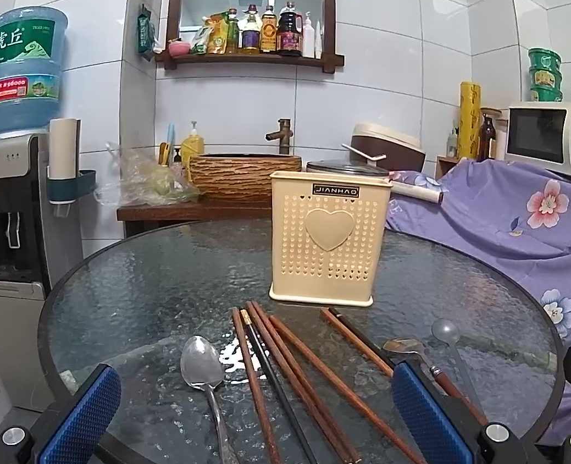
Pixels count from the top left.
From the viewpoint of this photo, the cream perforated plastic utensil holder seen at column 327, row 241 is 40 cm away.
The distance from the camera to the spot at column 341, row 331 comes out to 35 cm.
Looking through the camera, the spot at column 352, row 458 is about 19 cm away.
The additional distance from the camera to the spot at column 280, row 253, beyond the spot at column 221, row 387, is 15 cm.
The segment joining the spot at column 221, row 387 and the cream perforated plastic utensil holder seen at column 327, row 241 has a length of 21 cm.
